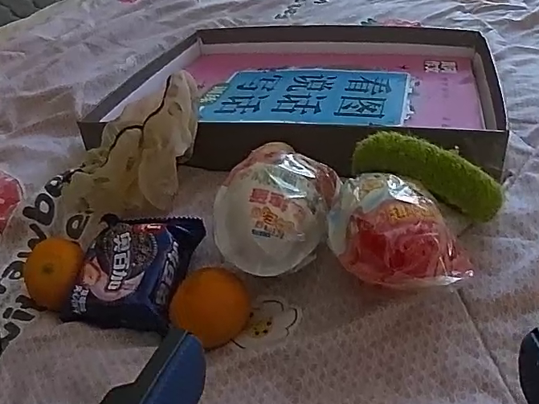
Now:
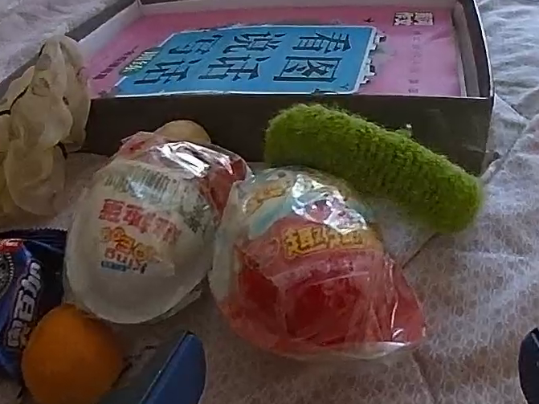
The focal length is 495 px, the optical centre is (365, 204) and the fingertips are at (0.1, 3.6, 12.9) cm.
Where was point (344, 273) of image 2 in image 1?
[425, 232]
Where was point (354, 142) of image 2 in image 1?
[424, 156]
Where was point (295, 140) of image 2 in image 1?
[380, 156]
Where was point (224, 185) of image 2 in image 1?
[327, 185]
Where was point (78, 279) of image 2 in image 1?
[226, 246]
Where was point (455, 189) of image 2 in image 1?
[487, 190]
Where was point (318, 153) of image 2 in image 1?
[398, 164]
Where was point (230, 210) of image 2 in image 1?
[345, 197]
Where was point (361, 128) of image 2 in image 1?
[427, 148]
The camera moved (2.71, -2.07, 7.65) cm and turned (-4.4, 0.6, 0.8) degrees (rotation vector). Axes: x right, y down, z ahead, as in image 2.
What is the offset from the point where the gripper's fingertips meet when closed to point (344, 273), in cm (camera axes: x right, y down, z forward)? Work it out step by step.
Same point in image 1: (425, 232)
Lens distortion: small
Corrected for the turn = (425, 232) rotated by (4.4, -0.6, -0.8) degrees = (420, 193)
Disparity in y = 193 - 273 = -80 px
Pixels from centre = 193 - 204 = -11 px
Depth = (focal length * move down - pixels from centre * move ahead) / disparity = (495 * (-2.07) - (-11) * 7.65) / (-80) = (-1024.65 - (-84.15)) / (-80) = -940.5 / (-80) = 11.8 cm
Right of the camera = (x - centre x) * depth / focal length = (344 - 365) * 11.8 / 495 = -0.5 cm
Down from the camera = (y - centre y) * depth / focal length = (273 - 204) * 11.8 / 495 = 1.6 cm
Offset = (right, down, depth) - fingertips = (-0.5, 1.6, 11.8) - (0.1, 3.6, 12.9) = (-0.6, -2.0, -1.1) cm
Between the fingers? no
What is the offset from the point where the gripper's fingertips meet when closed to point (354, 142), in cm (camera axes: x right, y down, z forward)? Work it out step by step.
Same point in image 1: (424, 156)
Lens distortion: small
Corrected for the turn = (424, 156) rotated by (4.4, -0.6, -0.8) degrees = (418, 117)
Disparity in x = 418 - 354 = 64 px
Pixels from centre = 418 - 365 = 53 px
Depth = (focal length * move right - pixels from centre * move ahead) / disparity = (495 * 2.71 - 53 * 7.65) / 64 = (1341.45 - 405.45) / 64 = 936 / 64 = 14.6 cm
Right of the camera = (x - centre x) * depth / focal length = (354 - 365) * 14.6 / 495 = -0.3 cm
Down from the camera = (y - centre y) * depth / focal length = (142 - 204) * 14.6 / 495 = -1.8 cm
Offset = (right, down, depth) - fingertips = (-0.3, -1.8, 14.6) - (0.1, 3.6, 12.9) = (-0.4, -5.4, 1.7) cm
Between the fingers? no
